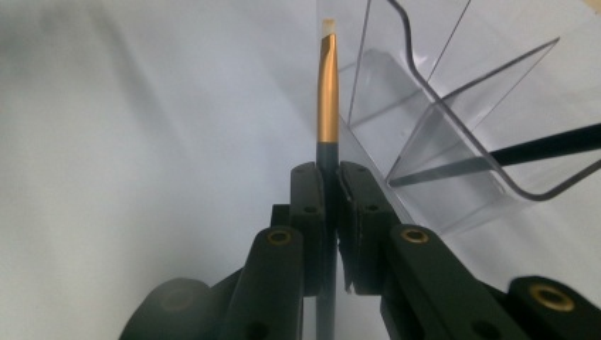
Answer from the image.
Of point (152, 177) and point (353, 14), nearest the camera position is point (353, 14).
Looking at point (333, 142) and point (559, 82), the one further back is point (559, 82).
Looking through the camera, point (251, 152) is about 19.5 cm away.
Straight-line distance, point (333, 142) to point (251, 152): 11.1 cm.
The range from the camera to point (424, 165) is 12.8 cm.
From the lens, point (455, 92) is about 10.5 cm away.
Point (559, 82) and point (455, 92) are 15.1 cm apart.
